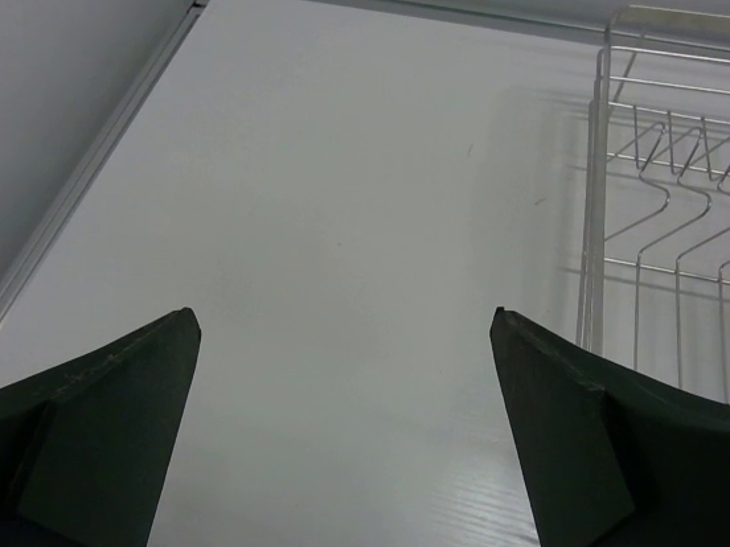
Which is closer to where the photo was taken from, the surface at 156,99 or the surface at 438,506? the surface at 438,506
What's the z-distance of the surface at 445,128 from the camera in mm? around 504 mm
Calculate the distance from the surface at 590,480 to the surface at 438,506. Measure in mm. around 294 mm
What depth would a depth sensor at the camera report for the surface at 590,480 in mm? around 86 mm
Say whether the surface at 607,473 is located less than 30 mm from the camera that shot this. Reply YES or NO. NO
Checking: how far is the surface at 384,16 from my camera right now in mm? around 587 mm
